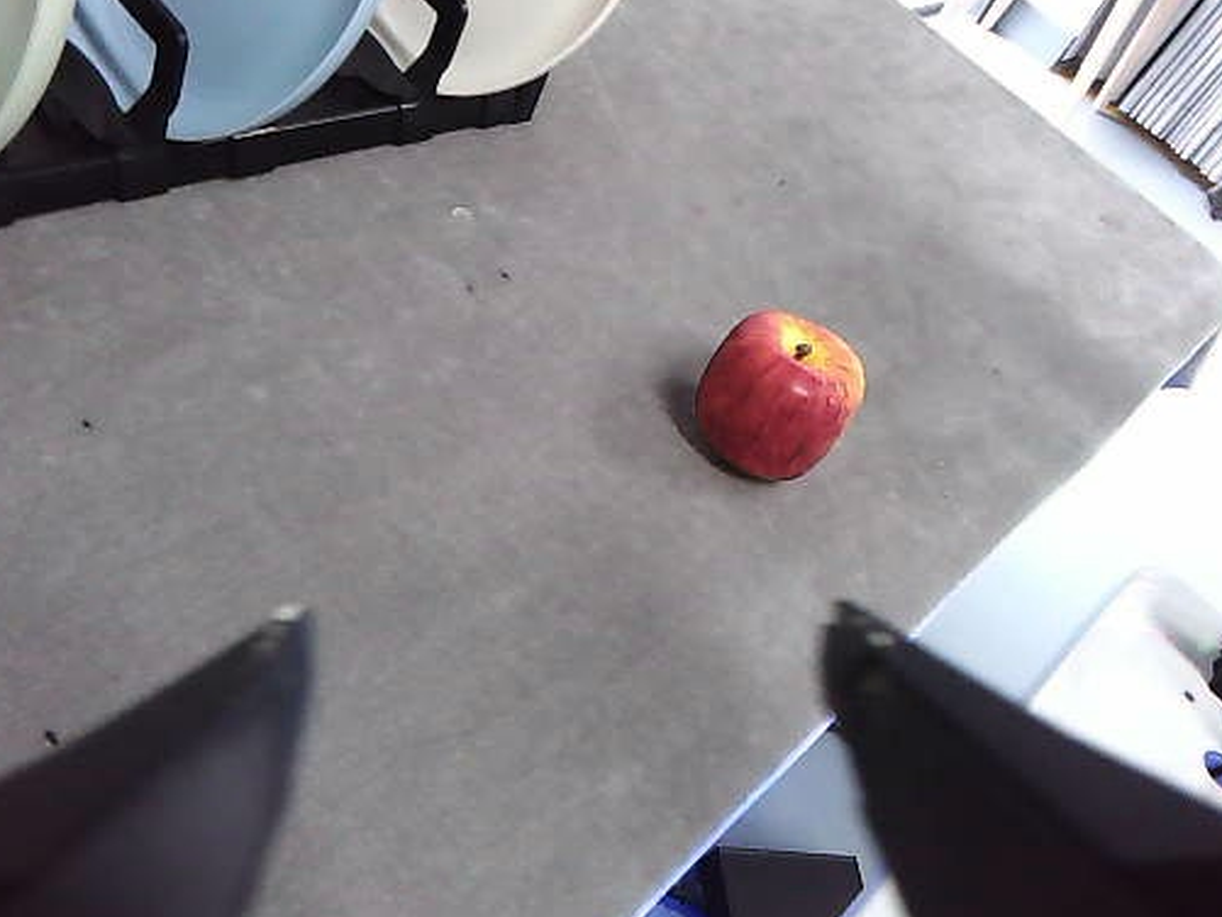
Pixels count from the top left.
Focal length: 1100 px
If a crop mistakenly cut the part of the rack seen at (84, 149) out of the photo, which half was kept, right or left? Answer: right
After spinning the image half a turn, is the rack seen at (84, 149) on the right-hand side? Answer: yes
